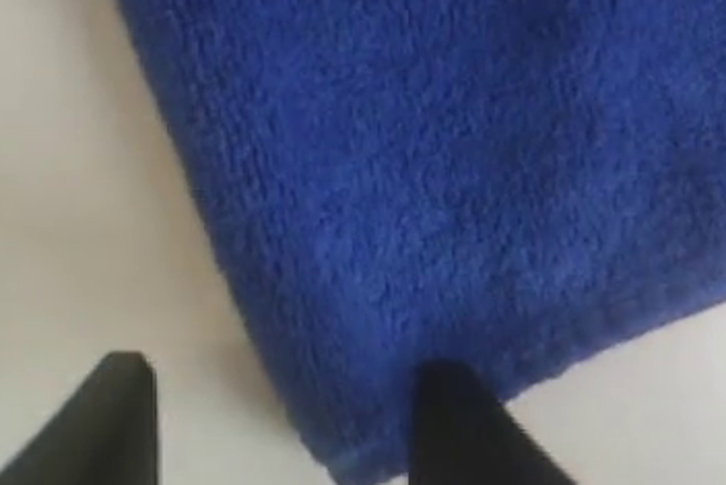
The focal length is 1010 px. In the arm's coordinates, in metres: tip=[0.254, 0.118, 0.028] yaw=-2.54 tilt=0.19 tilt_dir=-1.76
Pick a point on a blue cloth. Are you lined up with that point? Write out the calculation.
Blue cloth: pixel (537, 17)
Spot straight below the gripper: (258, 363)
Offset right in the image ≈ 0.037 m
Offset up in the image ≈ 0.046 m
Image right, in the arm's axes = (cos(yaw), sin(yaw)) = (cos(-2.54), sin(-2.54)) = (-0.824, -0.566)
Image up, in the arm's axes = (-sin(yaw), cos(yaw)) = (0.566, -0.824)
Move = offset right × image right + offset up × image up = 0.037 × (-0.824, -0.566) + 0.046 × (0.566, -0.824) = (-0.004, -0.059) m
New position = tip + move = (0.254, 0.118) + (-0.004, -0.059) = (0.250, 0.059) m
Length of the move = √((-0.004)² + (-0.059)²) = 0.059 m
Lined up (within 0.02 m)? 0.059 ≥ 0.02, so no
